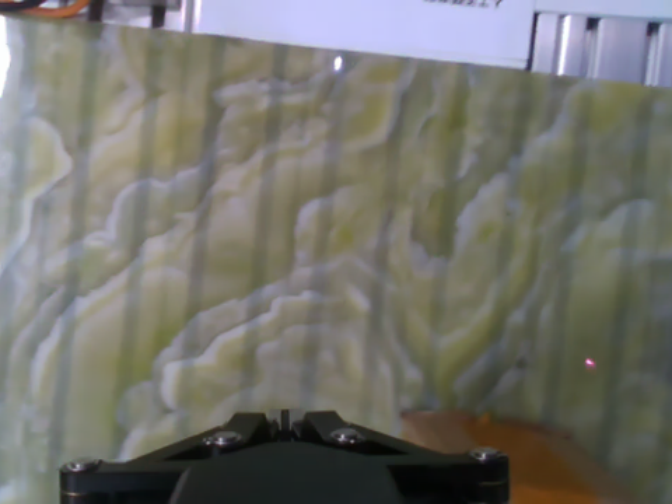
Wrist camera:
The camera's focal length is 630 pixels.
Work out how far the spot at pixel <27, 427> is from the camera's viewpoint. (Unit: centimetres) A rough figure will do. Roughly 40 centimetres.
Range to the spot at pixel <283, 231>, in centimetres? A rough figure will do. 40 centimetres or so.
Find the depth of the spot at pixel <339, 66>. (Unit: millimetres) It's roughly 399 millimetres from the lens.
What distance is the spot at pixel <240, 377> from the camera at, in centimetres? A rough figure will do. Looks like 40 centimetres.
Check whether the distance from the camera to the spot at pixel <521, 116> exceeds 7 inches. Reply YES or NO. YES
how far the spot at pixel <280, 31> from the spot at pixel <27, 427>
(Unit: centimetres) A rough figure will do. I'd say 30 centimetres.
